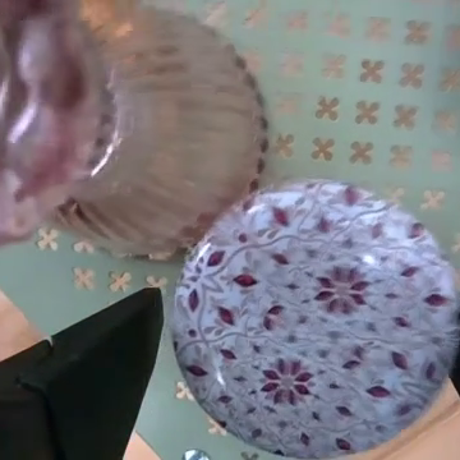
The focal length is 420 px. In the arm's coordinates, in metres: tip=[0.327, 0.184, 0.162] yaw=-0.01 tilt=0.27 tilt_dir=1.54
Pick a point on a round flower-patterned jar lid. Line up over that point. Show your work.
Round flower-patterned jar lid: at (316, 313)
Where the gripper would land: (299, 306)
Error right in the image ≈ 0.001 m
Error up in the image ≈ 0.005 m
Image right, in the arm's axes = (cos(yaw), sin(yaw)) = (cos(-0.01), sin(-0.01)) = (1.000, -0.010)
Image up, in the arm's axes = (-sin(yaw), cos(yaw)) = (0.010, 1.000)
Move = error right × image right + error up × image up = 0.001 × (1.000, -0.010) + 0.005 × (0.010, 1.000) = (0.001, 0.005) m
New position = tip + move = (0.327, 0.184) + (0.001, 0.005) = (0.328, 0.189) m
Length of the move = √(0.001² + 0.005²) = 0.005 m
Lined up before moving (within 0.02 m)? 0.005 < 0.02, so yes
